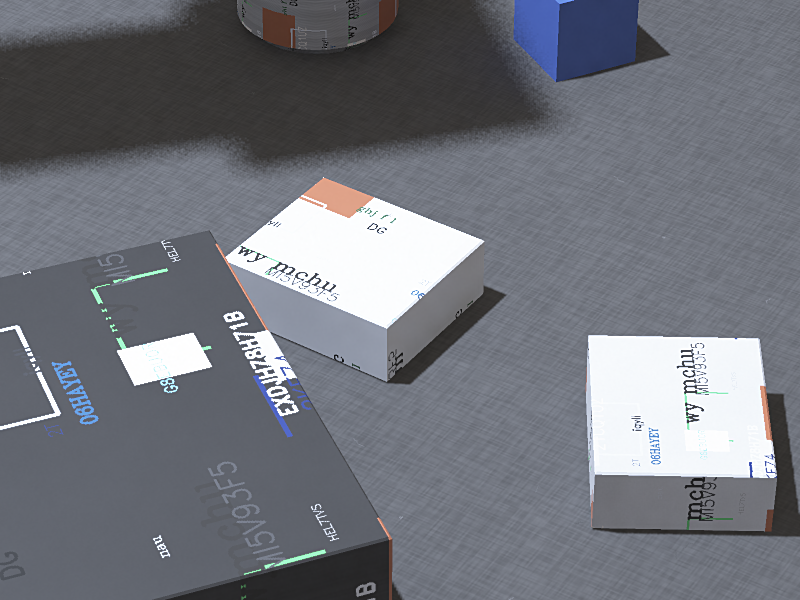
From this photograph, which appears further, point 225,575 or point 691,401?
point 691,401

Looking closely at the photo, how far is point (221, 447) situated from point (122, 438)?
0.121ft

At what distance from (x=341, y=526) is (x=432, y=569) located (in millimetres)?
84

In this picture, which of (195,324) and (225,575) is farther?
(195,324)

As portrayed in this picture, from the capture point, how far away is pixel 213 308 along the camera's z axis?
42.55 inches

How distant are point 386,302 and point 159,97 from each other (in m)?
0.228

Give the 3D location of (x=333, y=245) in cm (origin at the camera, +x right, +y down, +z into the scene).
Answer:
(-2.8, -2.3, 117.0)

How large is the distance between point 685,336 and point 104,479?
28.7 cm

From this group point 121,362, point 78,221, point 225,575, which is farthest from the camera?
point 78,221

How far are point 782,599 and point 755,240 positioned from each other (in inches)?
9.04

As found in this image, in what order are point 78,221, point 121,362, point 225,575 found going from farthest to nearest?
1. point 78,221
2. point 121,362
3. point 225,575

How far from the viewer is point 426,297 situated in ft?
3.762

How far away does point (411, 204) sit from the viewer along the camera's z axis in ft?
4.086

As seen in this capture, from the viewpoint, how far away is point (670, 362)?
1109mm

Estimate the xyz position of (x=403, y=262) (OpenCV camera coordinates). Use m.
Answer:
(0.001, -0.016, 1.161)

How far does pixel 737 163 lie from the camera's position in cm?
127.2

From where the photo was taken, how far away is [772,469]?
1.057 meters

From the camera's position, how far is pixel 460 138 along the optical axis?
1.288 metres

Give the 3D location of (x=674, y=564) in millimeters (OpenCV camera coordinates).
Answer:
(104, 101, 1057)

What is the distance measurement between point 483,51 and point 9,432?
1.352ft

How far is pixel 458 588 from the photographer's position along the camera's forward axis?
41.17 inches

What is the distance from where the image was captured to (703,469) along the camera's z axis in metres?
1.057
